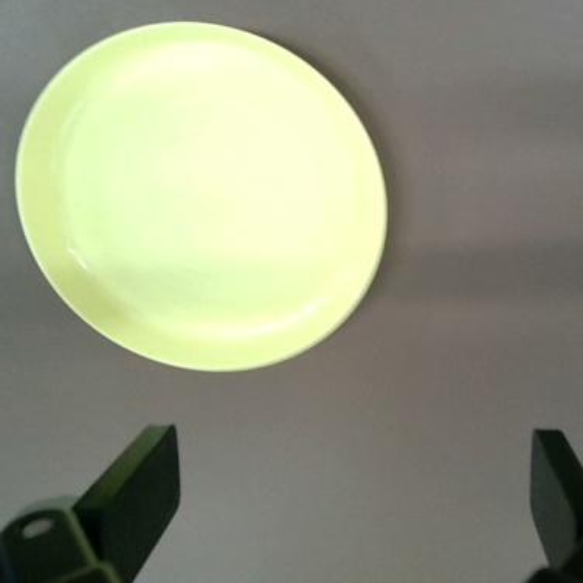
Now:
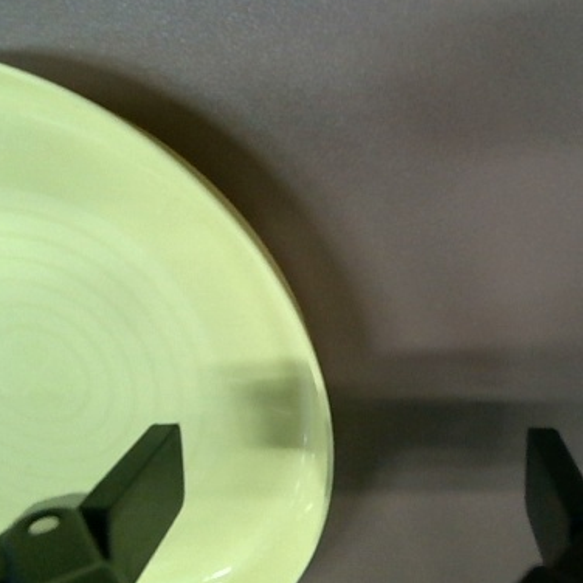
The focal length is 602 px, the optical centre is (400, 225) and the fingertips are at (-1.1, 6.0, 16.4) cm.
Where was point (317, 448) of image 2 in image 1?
[372, 255]
